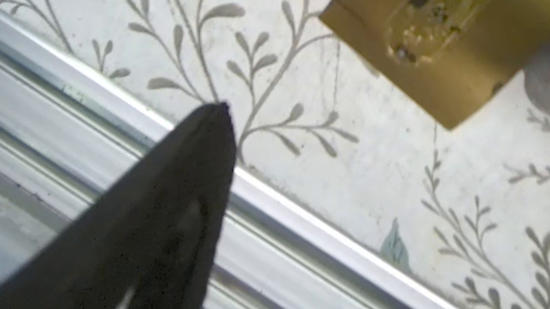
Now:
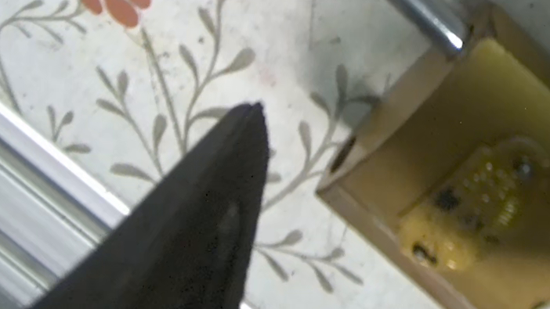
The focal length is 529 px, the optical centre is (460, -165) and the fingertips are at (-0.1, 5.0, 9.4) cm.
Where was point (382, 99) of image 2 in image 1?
out of view
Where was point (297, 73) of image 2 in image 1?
out of view
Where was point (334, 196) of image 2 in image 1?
[331, 14]
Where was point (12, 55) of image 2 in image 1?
[60, 1]
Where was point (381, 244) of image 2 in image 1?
[369, 55]
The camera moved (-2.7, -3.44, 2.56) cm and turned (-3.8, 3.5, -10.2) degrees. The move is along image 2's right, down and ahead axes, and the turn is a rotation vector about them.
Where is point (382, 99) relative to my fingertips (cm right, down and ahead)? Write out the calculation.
In image 1: out of view, so can't triangulate
Depth ≈ 10.3 cm
Right of the camera ≈ -1.5 cm
Down from the camera ≈ 4.8 cm
Offset = (right, down, depth) − fingertips = (-1.5, 4.8, 10.3) − (-0.1, 5.0, 9.4) = (-1.4, -0.2, 0.9) cm
Would the fingertips close on that exact spot? maybe
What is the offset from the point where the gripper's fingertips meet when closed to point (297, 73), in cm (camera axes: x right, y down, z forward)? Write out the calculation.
In image 1: out of view, so can't triangulate
Depth ≈ 10.8 cm
Right of the camera ≈ -3.3 cm
Down from the camera ≈ 4.6 cm
Offset = (right, down, depth) − fingertips = (-3.3, 4.6, 10.8) − (-0.1, 5.0, 9.4) = (-3.2, -0.4, 1.4) cm
Would the fingertips close on that exact spot? maybe
